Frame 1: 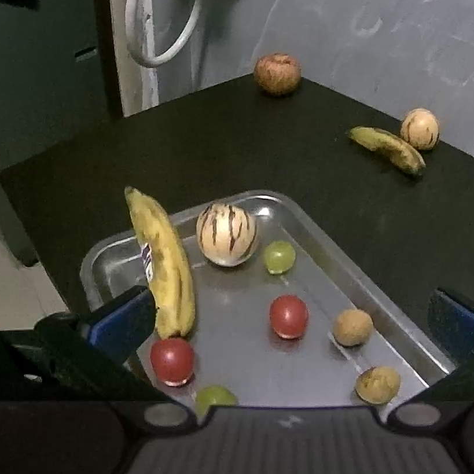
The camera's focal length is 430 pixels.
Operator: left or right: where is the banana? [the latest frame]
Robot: right
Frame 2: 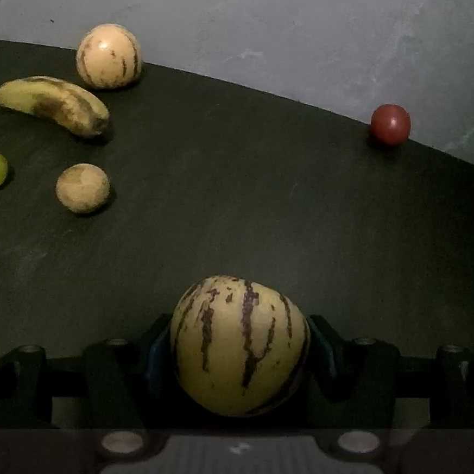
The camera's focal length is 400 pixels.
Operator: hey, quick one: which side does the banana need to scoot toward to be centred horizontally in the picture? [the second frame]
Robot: right
